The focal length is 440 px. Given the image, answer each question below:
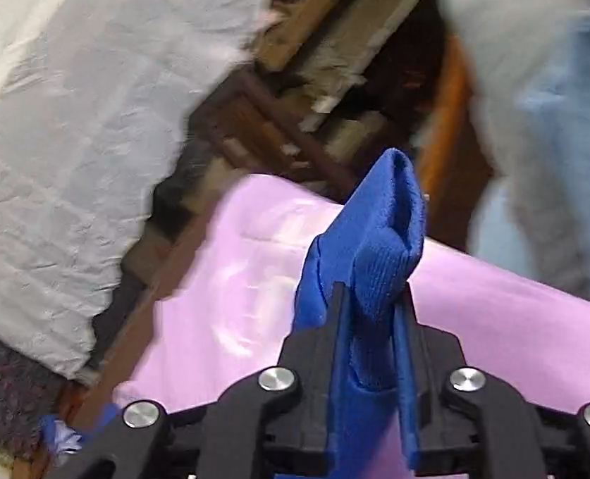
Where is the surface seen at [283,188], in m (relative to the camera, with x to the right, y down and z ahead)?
(-0.013, -0.057, 0.483)

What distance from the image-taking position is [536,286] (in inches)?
6.70

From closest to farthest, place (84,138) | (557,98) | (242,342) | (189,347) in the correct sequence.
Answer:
(557,98) → (242,342) → (189,347) → (84,138)

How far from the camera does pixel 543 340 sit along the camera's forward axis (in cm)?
14.7

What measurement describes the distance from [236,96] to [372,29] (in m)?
0.572

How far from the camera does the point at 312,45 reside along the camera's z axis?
3.885 feet

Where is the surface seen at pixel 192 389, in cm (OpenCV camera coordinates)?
(-9.5, 13.5, 36.7)

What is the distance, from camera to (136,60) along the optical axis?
1.100 meters

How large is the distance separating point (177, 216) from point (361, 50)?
778mm

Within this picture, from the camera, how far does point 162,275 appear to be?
694 mm

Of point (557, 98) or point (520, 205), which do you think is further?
point (520, 205)

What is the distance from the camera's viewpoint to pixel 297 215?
15.52 inches

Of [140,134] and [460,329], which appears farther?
[140,134]

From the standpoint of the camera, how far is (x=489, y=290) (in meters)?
0.185

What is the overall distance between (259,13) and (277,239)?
99.1 cm

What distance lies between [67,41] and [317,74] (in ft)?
2.488

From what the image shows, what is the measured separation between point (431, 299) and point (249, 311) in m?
0.199

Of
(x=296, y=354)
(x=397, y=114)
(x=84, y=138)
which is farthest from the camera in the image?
(x=397, y=114)

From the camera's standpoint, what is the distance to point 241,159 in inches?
45.21

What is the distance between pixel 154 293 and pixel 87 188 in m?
0.625

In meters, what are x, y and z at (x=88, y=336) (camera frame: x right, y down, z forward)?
(-0.642, 0.307, 1.208)

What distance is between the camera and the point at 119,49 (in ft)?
3.528

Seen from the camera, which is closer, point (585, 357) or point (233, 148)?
point (585, 357)
